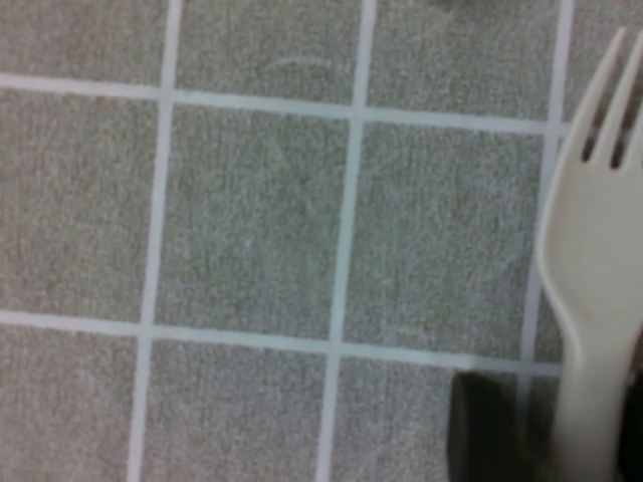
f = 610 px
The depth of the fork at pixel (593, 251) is 0.121m.
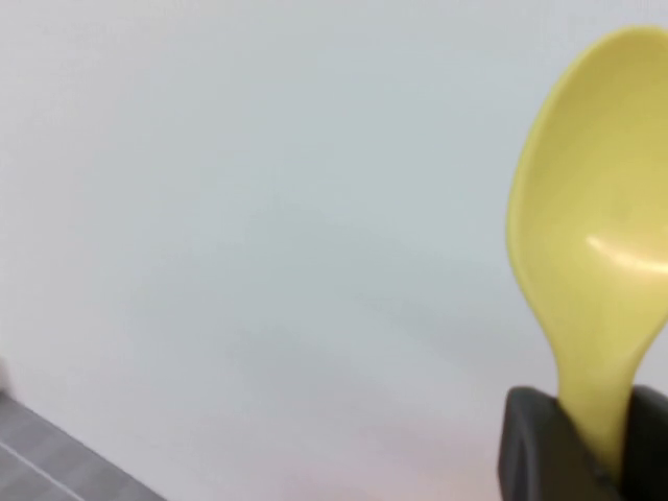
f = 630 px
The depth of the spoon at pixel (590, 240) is 0.117m.
